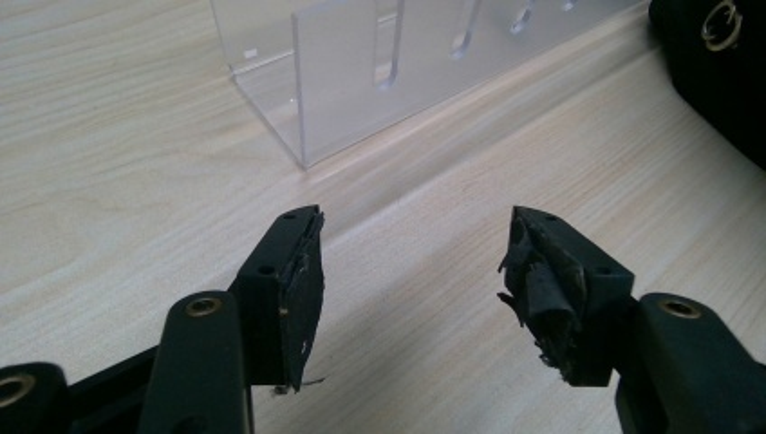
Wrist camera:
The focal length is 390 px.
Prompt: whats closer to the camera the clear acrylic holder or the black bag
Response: That's the clear acrylic holder.

